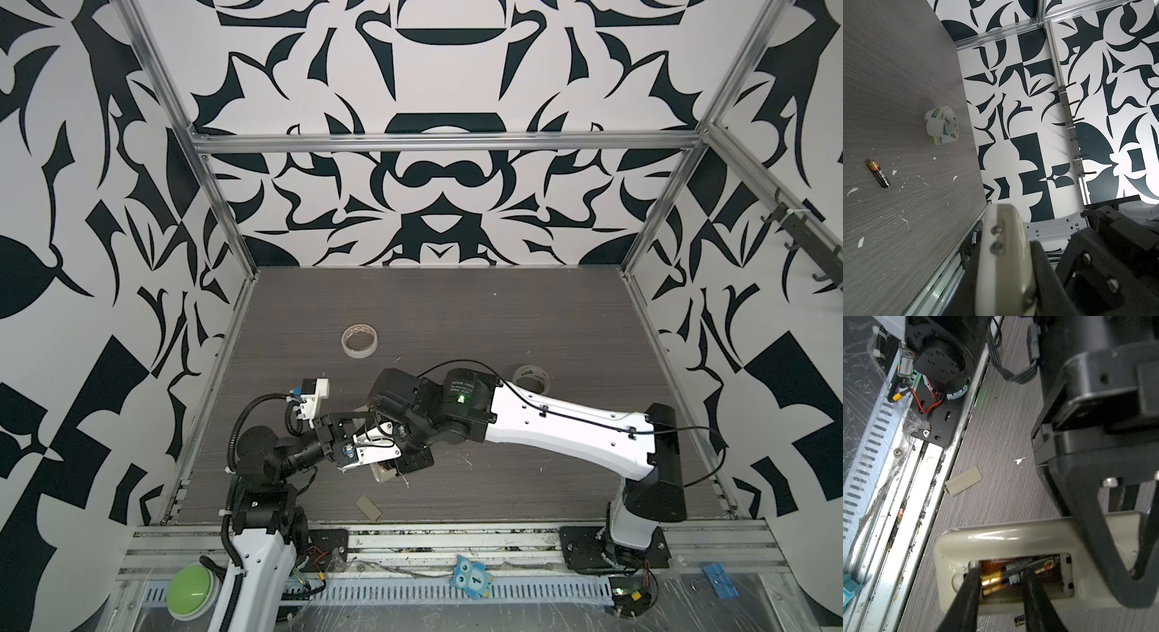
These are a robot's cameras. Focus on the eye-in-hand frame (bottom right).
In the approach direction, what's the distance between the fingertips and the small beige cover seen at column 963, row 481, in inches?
7.5
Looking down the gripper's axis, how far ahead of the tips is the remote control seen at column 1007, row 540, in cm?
1.2
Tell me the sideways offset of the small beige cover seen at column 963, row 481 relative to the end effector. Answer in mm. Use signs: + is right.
-59
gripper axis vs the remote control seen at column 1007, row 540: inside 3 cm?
Yes.
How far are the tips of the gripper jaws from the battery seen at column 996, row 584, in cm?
0.8
